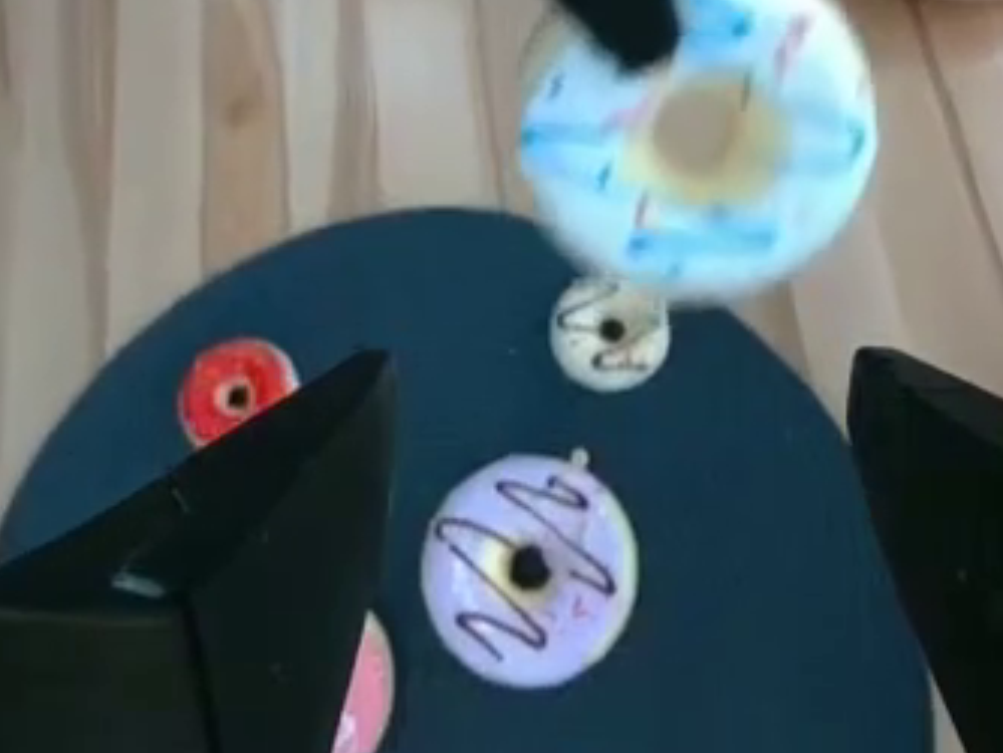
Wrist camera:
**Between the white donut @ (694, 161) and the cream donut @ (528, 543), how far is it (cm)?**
about 20.4 cm

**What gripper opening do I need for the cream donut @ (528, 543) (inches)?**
about 3.2 in

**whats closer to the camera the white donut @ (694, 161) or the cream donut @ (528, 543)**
the white donut

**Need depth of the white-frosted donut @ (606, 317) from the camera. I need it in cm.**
about 41.3 cm

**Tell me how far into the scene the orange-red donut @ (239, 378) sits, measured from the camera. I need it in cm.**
about 41.0 cm

